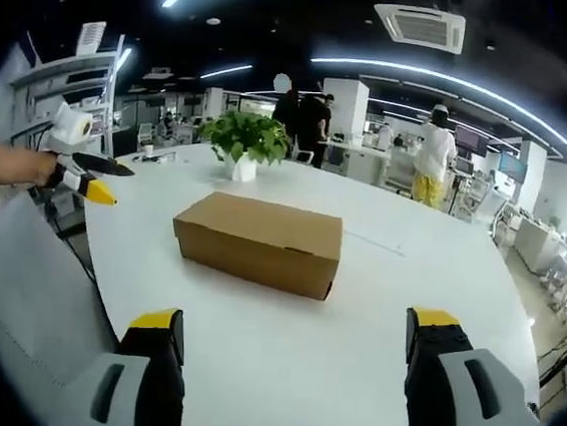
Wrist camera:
**Which is nearer in depth, the spot at pixel (342,288) or the spot at pixel (305,177)?**
the spot at pixel (342,288)

**Does the spot at pixel (241,191) sit beyond the 200 cm mark from the camera? (yes/no)**
no

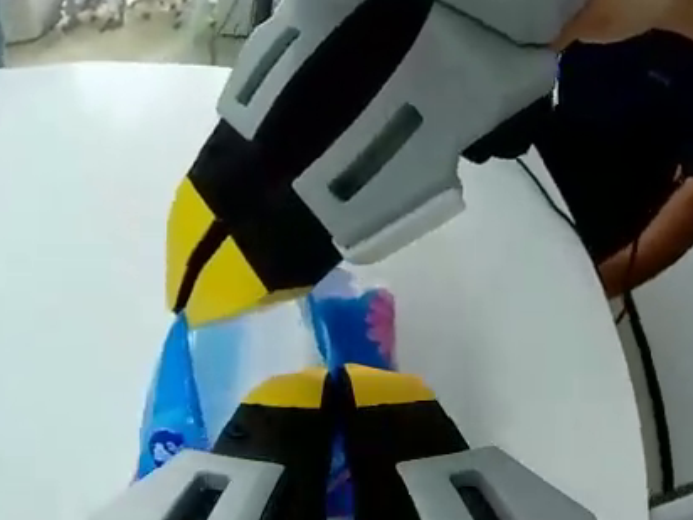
**Which is nearer in depth, the spot at pixel (212,283) or the spot at pixel (56,170)?**
the spot at pixel (212,283)

**Does the spot at pixel (89,460) sit beyond the 5.5 cm mark from the camera? (yes/no)**
yes

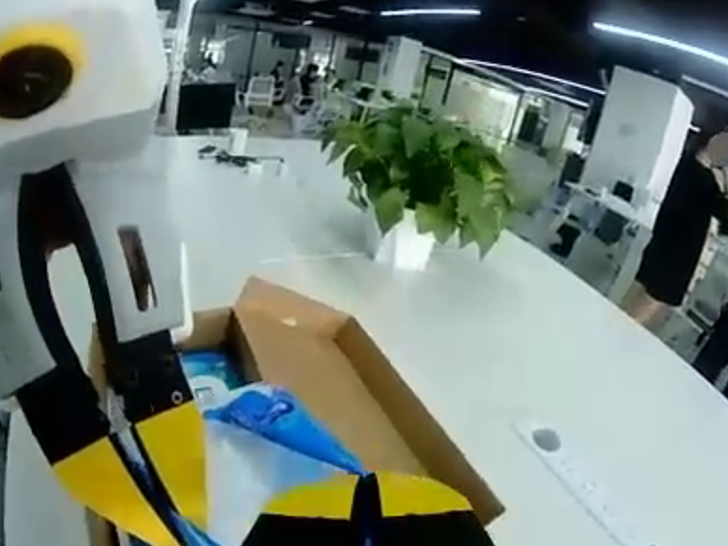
**Which is nearer in depth, the spot at pixel (314,387) or the spot at pixel (552,374)?**
the spot at pixel (314,387)

**Does the spot at pixel (126,276) sit beyond the 20 cm mark from the camera? (yes/no)**
no

